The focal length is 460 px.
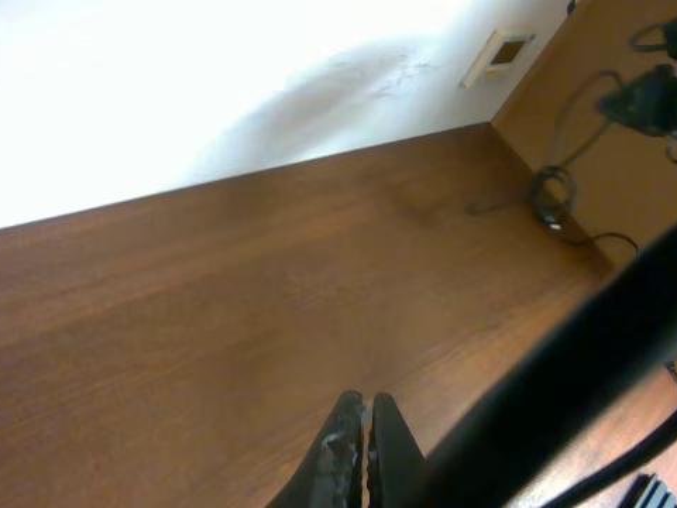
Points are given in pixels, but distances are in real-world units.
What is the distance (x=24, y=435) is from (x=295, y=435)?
0.277m

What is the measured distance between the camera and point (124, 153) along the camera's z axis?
1.951 feet

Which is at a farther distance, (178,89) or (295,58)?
(295,58)

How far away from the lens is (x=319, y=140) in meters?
0.799

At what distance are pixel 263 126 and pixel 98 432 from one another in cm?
44.7

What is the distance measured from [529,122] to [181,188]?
80.5 cm

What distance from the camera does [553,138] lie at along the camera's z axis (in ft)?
3.357

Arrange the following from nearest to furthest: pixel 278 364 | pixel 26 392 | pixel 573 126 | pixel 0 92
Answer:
pixel 0 92
pixel 26 392
pixel 278 364
pixel 573 126

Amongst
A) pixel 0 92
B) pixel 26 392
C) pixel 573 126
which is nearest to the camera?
pixel 0 92

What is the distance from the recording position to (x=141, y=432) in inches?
20.21

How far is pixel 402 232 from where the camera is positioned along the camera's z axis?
2.668 ft

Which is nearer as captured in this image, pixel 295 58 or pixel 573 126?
pixel 295 58

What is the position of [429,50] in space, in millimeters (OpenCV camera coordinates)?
(152, -339, 751)

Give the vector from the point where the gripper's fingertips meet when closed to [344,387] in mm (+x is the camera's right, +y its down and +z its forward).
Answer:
(3, 145, 522)

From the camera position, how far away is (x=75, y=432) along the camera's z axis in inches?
19.48

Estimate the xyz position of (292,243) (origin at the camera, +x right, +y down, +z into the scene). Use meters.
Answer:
(-0.070, -0.016, 0.721)

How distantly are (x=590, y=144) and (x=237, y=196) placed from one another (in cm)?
75.8

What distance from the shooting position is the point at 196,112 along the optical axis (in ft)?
1.967

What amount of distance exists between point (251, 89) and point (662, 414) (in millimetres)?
882

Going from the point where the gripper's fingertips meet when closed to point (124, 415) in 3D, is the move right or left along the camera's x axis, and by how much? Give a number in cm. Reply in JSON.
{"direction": "left", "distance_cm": 23.9}

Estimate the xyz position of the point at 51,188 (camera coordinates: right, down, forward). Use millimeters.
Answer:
(-345, -79, 578)

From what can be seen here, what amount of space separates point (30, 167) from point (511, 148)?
967 mm

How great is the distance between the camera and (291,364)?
61.0cm

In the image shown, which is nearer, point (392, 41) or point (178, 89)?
point (178, 89)

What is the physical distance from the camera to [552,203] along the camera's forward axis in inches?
40.44

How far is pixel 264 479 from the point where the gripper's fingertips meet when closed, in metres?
0.492

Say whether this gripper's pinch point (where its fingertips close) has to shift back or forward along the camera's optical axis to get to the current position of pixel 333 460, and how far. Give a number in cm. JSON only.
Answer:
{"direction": "back", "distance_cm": 2.9}
